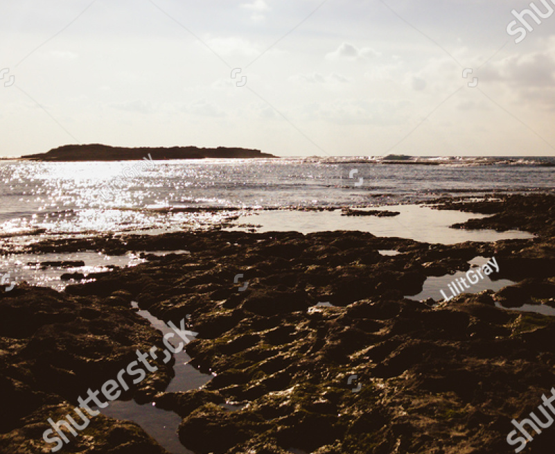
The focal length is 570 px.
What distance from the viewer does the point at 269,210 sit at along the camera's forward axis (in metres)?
31.7

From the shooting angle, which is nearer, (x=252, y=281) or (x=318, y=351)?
(x=318, y=351)

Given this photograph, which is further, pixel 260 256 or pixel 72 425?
pixel 260 256

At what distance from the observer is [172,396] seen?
6.20m

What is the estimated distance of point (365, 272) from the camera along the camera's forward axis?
1078cm

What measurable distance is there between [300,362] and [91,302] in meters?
4.32

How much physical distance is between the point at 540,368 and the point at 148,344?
504 cm

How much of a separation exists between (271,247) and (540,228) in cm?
916

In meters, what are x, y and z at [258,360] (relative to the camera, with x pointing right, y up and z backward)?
(-0.21, -1.64, -7.09)

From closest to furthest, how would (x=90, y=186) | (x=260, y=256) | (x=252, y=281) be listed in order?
1. (x=252, y=281)
2. (x=260, y=256)
3. (x=90, y=186)

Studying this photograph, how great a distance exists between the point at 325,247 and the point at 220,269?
10.7 feet

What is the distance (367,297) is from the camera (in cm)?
963

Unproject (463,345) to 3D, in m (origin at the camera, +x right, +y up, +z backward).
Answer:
(2.12, -1.34, -6.26)

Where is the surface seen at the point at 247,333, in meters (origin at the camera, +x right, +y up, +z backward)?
(-0.39, -1.48, -8.08)

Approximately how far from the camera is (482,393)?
5120 mm

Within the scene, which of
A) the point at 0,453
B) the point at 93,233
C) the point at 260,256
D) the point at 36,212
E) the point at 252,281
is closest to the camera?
the point at 0,453

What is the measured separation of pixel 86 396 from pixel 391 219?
60.3 feet

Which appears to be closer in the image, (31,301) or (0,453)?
(0,453)

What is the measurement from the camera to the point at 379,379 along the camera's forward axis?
603 centimetres

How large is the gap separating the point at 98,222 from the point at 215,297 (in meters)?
19.4

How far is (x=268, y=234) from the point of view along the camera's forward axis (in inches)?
741

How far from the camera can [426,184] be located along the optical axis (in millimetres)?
53118

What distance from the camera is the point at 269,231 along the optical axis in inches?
819
